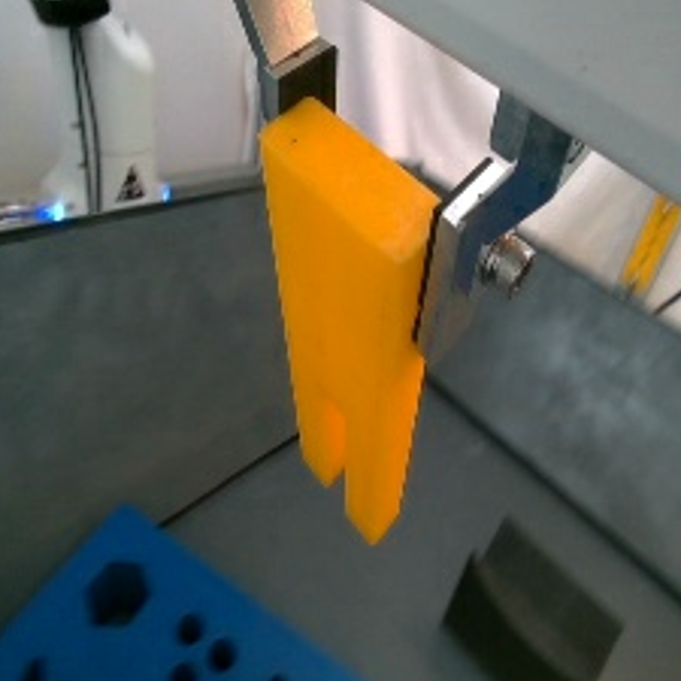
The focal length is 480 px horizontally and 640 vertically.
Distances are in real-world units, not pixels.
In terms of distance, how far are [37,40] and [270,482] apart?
64.6 cm

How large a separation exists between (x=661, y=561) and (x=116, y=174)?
702mm

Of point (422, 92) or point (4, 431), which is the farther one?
point (422, 92)

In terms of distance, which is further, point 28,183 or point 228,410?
point 28,183

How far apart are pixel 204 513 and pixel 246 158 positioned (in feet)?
2.717

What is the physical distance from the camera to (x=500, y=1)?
0.234 ft

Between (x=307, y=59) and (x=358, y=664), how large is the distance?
1.163 ft

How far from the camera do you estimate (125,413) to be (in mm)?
406

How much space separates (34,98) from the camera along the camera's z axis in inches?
29.31

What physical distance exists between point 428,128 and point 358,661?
0.685m

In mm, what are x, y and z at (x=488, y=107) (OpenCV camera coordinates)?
(239, -282, 769)

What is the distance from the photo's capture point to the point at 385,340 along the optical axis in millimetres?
128

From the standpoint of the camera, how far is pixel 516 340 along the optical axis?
62.6cm

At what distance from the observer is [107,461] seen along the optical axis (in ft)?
1.285

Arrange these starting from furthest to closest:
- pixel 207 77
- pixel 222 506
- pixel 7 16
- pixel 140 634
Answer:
1. pixel 207 77
2. pixel 7 16
3. pixel 222 506
4. pixel 140 634

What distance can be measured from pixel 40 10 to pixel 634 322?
72.3cm

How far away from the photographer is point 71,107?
0.538 meters

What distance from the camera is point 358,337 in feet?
0.452

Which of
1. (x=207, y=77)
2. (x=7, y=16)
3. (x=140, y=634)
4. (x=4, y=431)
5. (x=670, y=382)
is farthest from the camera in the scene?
(x=207, y=77)

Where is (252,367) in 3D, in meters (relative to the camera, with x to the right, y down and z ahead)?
(-0.092, 0.022, 0.497)

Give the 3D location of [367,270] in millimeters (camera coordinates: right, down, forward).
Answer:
(7, -13, 119)

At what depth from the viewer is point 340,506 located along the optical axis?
48.1 cm

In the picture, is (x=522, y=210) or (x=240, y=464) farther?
(x=240, y=464)
